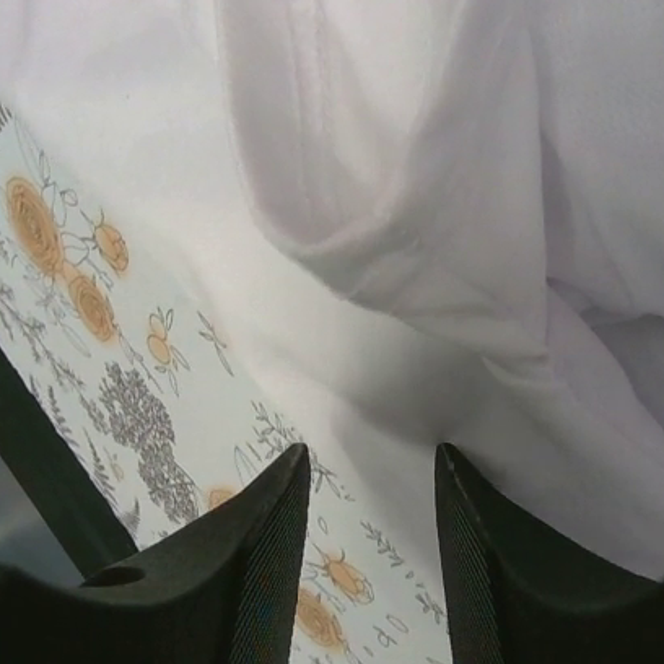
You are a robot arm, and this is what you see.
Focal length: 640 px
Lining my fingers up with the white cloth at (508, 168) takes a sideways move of 2 centimetres to the right.
